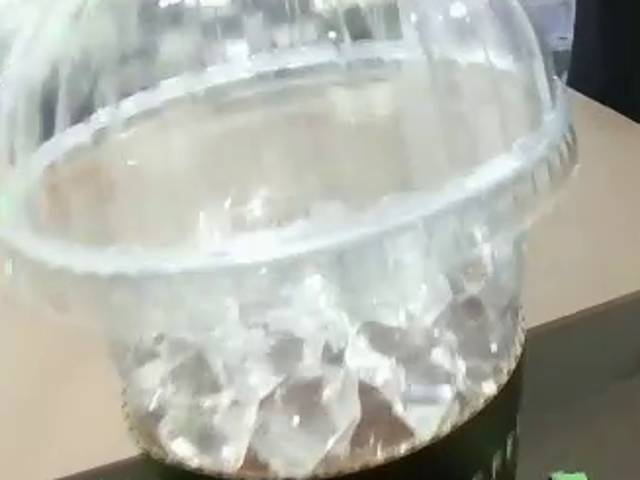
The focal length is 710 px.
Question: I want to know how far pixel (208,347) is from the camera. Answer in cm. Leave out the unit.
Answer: 9.4

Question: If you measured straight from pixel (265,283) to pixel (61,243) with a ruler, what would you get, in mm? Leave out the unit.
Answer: 27

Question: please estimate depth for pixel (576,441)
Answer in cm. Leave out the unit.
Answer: 22.8

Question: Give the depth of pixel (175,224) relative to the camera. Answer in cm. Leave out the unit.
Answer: 8.3

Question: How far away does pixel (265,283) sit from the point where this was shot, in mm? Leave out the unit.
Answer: 81

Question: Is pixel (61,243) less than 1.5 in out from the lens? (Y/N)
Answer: N

